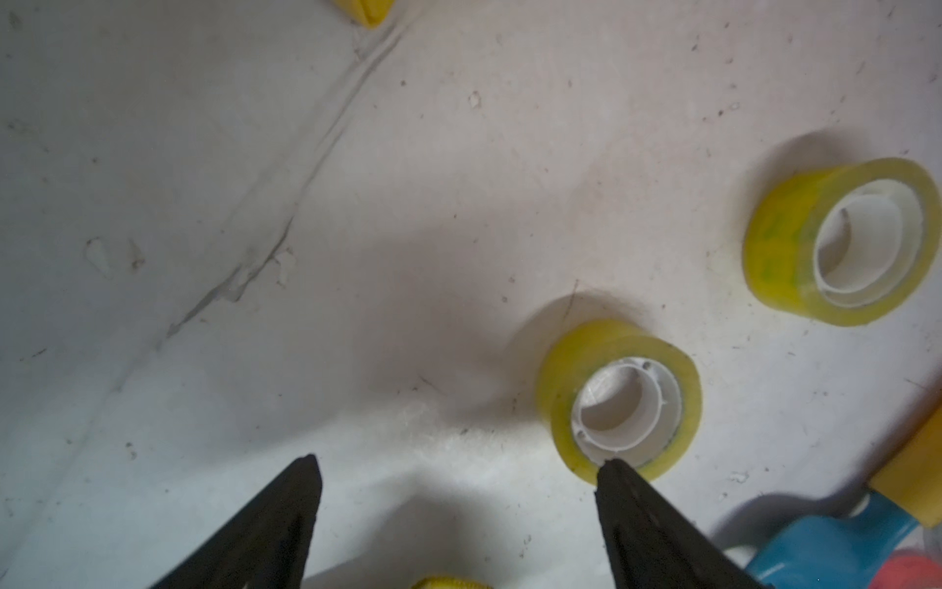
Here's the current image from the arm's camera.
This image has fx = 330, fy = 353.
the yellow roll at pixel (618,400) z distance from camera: 12.0 cm
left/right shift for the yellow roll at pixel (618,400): right: 5.6 cm
